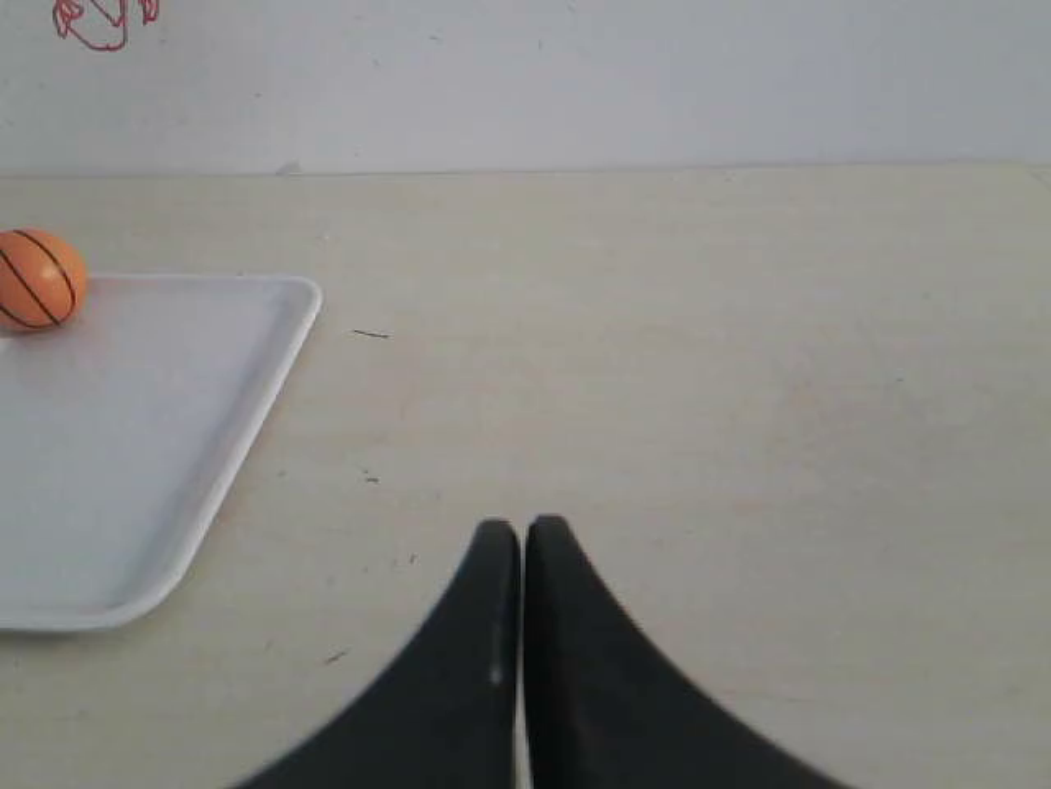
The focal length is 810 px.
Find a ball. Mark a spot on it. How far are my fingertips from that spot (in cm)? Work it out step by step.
Where the fingertips would meet: pixel (519, 576), depth ≈ 12.0 cm
Ball: pixel (35, 280), depth ≈ 41.7 cm
Forward = object depth - fingertip depth = 41.7 - 12.0 = 29.7 cm
Right of the fingertips ≈ -24.9 cm
Down from the fingertips ≈ -7.3 cm
Distance = √(forward² + right² + down²) = √(29.7² + (-24.9)² + (-7.3)²) = 39.4 cm
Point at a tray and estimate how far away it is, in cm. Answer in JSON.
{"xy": [196, 492], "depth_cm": 33.8}
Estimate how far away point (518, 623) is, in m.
0.091
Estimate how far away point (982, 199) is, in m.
0.528
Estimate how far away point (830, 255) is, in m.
0.478
